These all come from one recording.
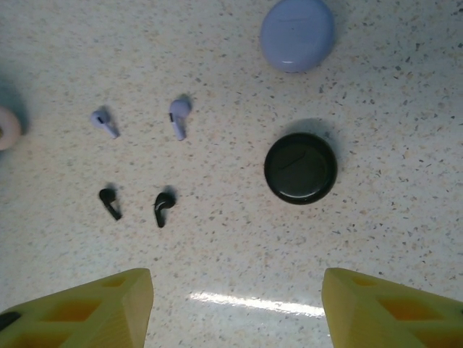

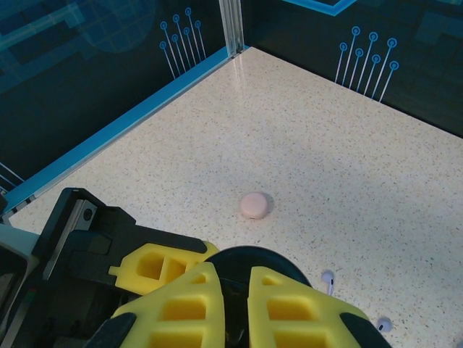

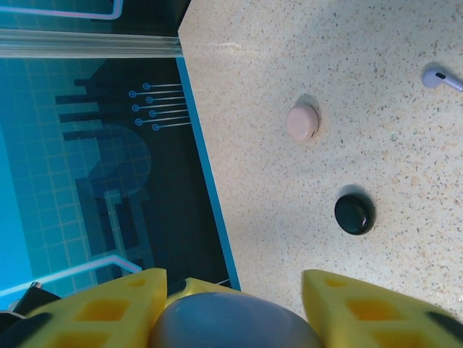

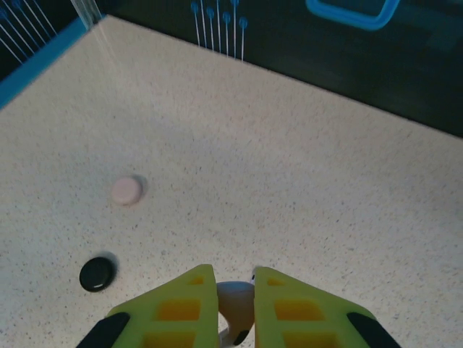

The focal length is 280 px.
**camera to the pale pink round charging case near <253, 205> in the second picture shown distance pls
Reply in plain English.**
The camera is separated from the pale pink round charging case near <253, 205> in the second picture shown by 47.9 cm.

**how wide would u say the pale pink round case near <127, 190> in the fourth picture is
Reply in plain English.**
Edge to edge, the pale pink round case near <127, 190> in the fourth picture spans 4.8 cm.

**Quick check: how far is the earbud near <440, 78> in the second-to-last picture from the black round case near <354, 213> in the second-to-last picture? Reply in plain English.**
The earbud near <440, 78> in the second-to-last picture and the black round case near <354, 213> in the second-to-last picture are 15.6 cm apart.

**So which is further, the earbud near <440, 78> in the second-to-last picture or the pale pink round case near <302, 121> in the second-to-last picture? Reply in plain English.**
Out of the earbud near <440, 78> in the second-to-last picture and the pale pink round case near <302, 121> in the second-to-last picture, the one further from the camera is the pale pink round case.

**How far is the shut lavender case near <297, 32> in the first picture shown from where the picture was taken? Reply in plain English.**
The estimated depth of the shut lavender case near <297, 32> in the first picture shown from the camera is 18.1 cm.

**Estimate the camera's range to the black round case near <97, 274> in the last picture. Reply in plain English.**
By my estimate, the black round case near <97, 274> in the last picture is 40.0 cm from the camera.

